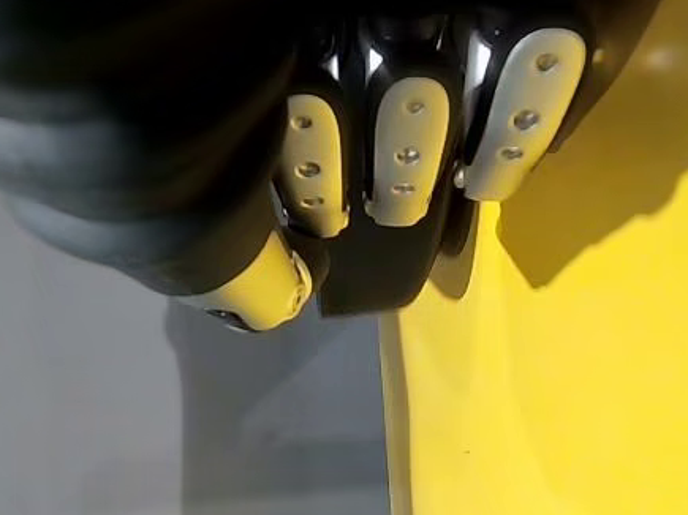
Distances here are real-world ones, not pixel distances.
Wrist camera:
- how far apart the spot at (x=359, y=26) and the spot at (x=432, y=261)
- 0.108 m
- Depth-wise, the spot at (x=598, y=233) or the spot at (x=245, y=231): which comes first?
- The spot at (x=245, y=231)
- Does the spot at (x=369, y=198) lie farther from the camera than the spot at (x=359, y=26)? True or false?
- True
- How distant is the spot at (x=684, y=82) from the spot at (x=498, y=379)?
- 0.110 m
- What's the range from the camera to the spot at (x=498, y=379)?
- 0.163 m
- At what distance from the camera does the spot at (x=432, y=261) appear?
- 0.175 m
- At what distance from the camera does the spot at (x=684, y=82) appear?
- 0.080 m
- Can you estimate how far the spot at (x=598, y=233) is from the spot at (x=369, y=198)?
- 0.052 m
